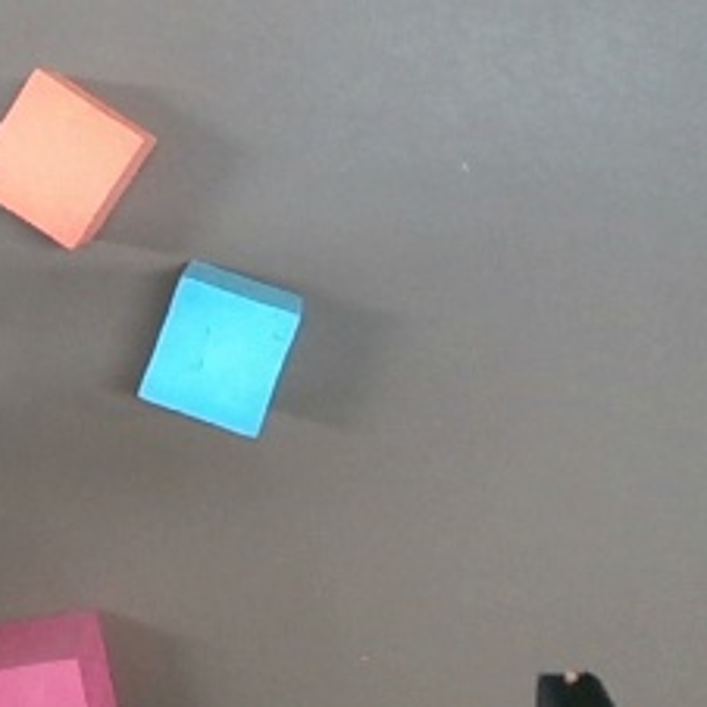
Q1. If the light blue block at <226, 339> and the orange block at <64, 154> were both pushed rightward across the camera's view, which of the orange block at <64, 154> or the light blue block at <226, 339> would be in the lead?
A1. the light blue block

Q2. In photo terms, if a rope tied to the light blue block at <226, 339> is pulled leftwards, does the light blue block at <226, 339> move toward the centre or away from the centre?
A2. away from the centre

